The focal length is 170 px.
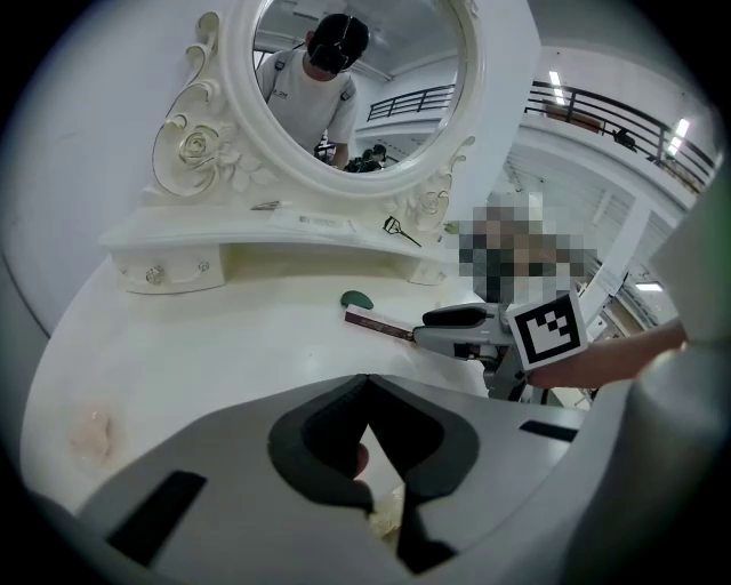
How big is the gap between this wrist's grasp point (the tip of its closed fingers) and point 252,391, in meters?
0.125

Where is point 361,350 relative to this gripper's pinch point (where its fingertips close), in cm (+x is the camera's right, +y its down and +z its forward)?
(-1.4, 2.4, 10.9)

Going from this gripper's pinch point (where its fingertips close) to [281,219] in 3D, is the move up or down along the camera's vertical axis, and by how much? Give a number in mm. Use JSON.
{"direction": "up", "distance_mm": 164}

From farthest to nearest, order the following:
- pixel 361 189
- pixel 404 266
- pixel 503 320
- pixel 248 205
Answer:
pixel 404 266 > pixel 361 189 > pixel 248 205 > pixel 503 320

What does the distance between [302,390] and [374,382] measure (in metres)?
0.041

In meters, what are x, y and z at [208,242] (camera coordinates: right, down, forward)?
(-0.187, -0.058, 0.159)

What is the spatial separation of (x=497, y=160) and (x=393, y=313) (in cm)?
68.2

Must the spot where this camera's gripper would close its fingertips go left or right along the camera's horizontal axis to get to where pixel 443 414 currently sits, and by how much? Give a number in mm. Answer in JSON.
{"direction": "right", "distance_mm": 25}

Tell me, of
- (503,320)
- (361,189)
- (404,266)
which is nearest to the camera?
(503,320)

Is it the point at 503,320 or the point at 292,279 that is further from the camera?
the point at 292,279

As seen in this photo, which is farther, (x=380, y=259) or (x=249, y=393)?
(x=380, y=259)

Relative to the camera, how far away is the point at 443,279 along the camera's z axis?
0.459 metres

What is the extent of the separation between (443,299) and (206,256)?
47.5cm

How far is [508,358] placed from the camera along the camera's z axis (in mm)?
135

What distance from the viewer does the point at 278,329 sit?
7.86 inches

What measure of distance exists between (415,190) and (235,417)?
0.477 metres

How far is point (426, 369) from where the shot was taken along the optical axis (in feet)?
0.734

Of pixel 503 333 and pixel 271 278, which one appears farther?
pixel 271 278

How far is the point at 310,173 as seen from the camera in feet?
0.836

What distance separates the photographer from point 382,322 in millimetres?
253

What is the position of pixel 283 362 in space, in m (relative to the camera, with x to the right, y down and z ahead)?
(-0.089, 0.078, 0.170)

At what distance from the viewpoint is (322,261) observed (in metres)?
0.368

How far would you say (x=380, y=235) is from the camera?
344 millimetres

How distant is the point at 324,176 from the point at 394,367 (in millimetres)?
328

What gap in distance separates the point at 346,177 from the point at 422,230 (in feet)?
0.882

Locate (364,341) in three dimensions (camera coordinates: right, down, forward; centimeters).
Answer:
(-0.1, 6.9, 23.3)

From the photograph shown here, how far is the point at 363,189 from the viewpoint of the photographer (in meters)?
0.317
